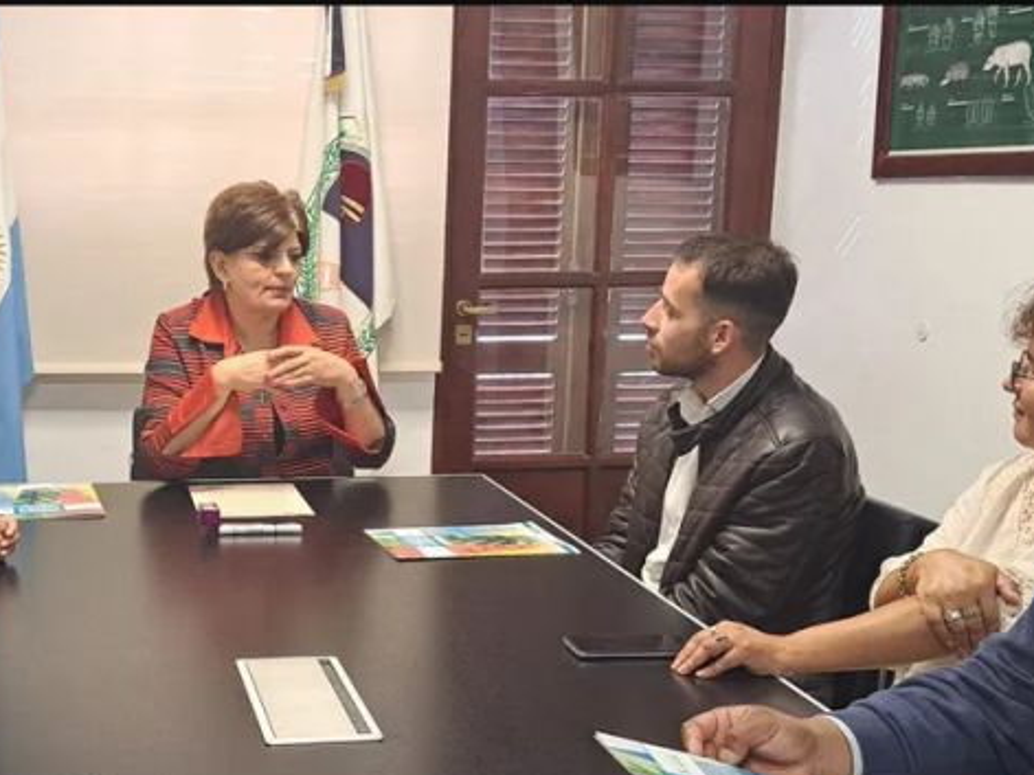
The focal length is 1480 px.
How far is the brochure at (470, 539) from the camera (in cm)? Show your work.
Edge pixels: (376, 544), (559, 538)
Actual span ≈ 30.1 cm
Span in pixels = √((559 - 376)² + (544 - 538)²) = 183 px
Depth = focal length · actual span / span in pixels = 1480 · 30.1 / 183 = 243.4 cm
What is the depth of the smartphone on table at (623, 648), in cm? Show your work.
Edge pixels: (564, 646), (682, 646)
Actual span ≈ 14.5 cm
Span in pixels = 682 - 564 = 118 px
Depth = focal length · actual span / span in pixels = 1480 · 14.5 / 118 = 181.9 cm
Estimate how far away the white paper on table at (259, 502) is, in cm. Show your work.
Edge pixels: (192, 503), (308, 503)
Actual span ≈ 21.4 cm
Span in pixels = 308 - 192 = 116 px
Depth = focal length · actual span / span in pixels = 1480 · 21.4 / 116 = 273.0 cm
